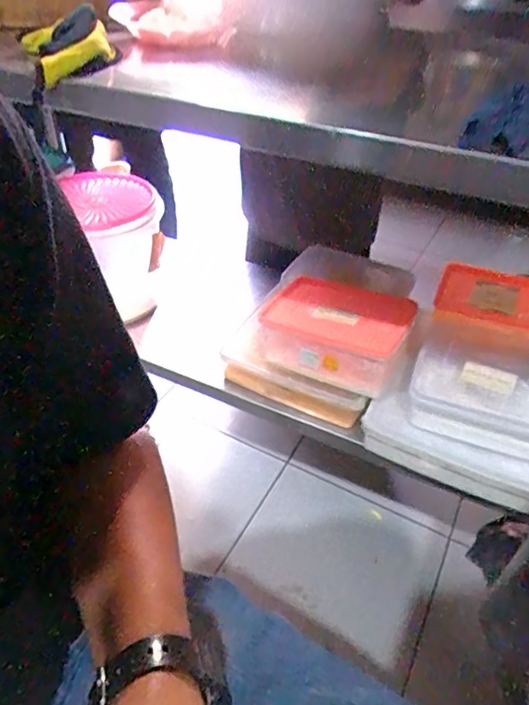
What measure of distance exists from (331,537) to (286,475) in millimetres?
176

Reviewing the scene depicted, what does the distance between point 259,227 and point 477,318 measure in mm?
547

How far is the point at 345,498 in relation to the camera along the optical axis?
1.205m

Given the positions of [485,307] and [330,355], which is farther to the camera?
[485,307]

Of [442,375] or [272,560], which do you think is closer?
[442,375]

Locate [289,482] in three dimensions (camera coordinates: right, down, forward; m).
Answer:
(0.061, 0.312, 1.240)

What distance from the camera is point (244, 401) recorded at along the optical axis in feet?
3.104

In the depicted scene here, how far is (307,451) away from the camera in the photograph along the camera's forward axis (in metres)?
1.253

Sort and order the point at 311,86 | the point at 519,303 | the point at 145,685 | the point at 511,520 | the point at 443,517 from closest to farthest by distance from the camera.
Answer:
the point at 145,685, the point at 311,86, the point at 519,303, the point at 511,520, the point at 443,517

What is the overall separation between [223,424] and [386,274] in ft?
1.882

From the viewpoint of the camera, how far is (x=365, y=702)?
38.1 cm

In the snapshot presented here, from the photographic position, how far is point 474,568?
1.054 m

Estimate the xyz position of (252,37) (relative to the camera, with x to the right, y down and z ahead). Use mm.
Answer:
(-18, -476, 769)

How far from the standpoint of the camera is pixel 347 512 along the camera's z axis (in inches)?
46.81

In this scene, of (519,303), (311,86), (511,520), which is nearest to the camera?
(311,86)

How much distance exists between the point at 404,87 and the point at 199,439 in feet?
3.349

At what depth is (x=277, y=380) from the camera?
91.0cm

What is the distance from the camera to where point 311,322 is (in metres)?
0.846

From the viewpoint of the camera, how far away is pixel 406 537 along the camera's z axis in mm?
1132

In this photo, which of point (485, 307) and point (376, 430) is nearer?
point (376, 430)

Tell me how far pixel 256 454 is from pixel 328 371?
504 millimetres

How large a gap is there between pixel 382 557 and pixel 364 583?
6.8 centimetres

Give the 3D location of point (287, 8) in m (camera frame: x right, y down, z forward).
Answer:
(0.030, -0.453, 0.672)
